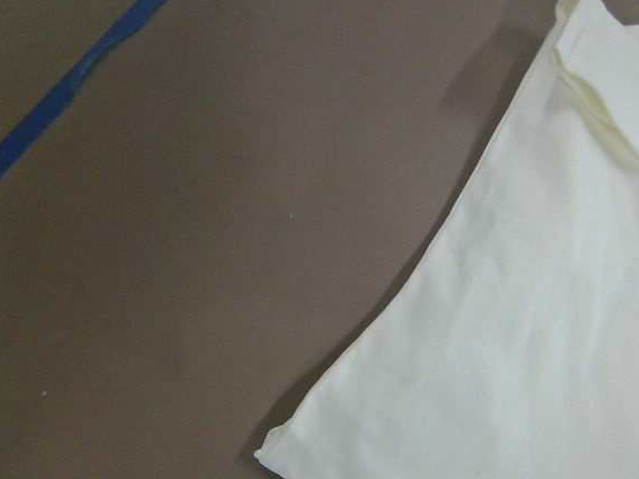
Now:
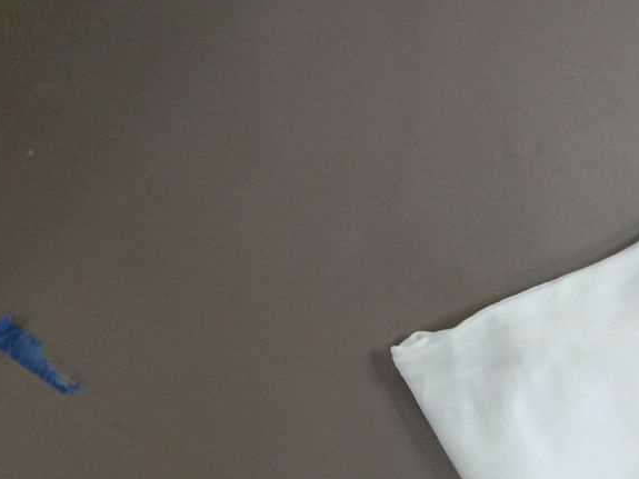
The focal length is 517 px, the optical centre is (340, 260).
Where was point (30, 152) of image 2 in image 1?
[44, 389]
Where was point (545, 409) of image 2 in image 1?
out of view
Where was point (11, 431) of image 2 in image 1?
out of view
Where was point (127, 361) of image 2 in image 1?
out of view
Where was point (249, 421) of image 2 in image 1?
out of view
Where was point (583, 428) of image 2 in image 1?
out of view
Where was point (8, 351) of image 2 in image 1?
out of view
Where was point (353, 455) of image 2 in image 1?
out of view
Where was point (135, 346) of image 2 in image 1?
out of view
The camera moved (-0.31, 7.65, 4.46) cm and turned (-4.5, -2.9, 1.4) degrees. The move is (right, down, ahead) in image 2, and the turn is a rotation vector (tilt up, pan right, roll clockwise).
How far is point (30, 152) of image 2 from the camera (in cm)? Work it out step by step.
Match in image 1: (44, 389)
Lens distortion: small
Corrected for the turn = (44, 389) rotated by (4.5, 2.9, -1.4) degrees = (85, 350)
Shift in y = 350 − 152 = 198 px
Pixels from centre = 350 − 260 = 90 px
Depth = (focal length × move down − pixels from centre × move ahead) / shift = (517 × 7.65 − 90 × 4.46) / 198 = (3955.05 − 401.4) / 198 = 3553.65 / 198 = 17.9 cm
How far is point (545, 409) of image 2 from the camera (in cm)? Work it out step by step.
Match in image 1: out of view, so can't triangulate
Estimated depth ≈ 19.2 cm
